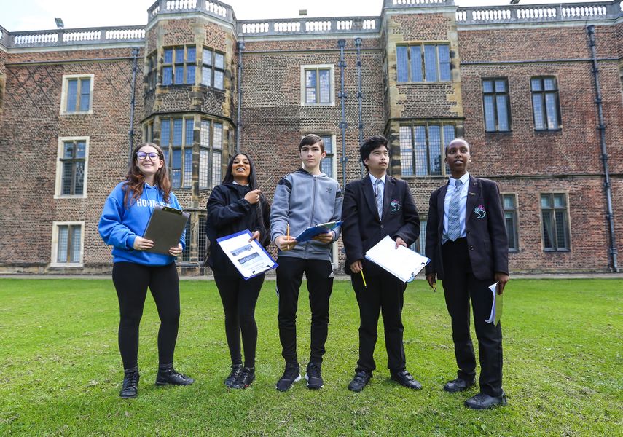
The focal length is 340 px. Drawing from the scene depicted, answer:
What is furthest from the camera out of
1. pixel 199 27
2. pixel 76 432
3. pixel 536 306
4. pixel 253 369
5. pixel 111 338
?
pixel 199 27

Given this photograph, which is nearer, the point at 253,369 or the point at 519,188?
the point at 253,369

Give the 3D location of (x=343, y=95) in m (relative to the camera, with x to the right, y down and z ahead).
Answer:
(1.40, -5.38, 14.99)

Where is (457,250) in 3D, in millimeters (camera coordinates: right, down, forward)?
(1266, 280, 2977)

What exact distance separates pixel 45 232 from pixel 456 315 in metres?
17.7

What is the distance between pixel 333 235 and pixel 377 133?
12773mm

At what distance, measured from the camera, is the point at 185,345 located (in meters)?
4.12

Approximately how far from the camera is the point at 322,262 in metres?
3.08

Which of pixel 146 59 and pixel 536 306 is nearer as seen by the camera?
pixel 536 306

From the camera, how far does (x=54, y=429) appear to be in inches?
88.5

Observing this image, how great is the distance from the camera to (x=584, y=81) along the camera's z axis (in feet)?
47.7

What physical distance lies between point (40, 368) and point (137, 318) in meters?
1.42

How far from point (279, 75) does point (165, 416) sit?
49.4 feet

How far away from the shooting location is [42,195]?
15.4 m

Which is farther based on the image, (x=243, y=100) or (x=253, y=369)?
(x=243, y=100)

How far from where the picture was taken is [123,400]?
268cm

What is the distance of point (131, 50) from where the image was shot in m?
15.6

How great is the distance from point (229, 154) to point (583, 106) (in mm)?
15033

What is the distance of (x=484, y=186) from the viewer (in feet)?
9.83

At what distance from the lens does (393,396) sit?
2734mm

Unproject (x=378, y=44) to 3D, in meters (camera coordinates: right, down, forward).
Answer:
(2.98, -7.75, 15.30)

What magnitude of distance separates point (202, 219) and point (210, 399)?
11.9 meters

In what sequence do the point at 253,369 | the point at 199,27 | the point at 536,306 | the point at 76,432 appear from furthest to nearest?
the point at 199,27
the point at 536,306
the point at 253,369
the point at 76,432
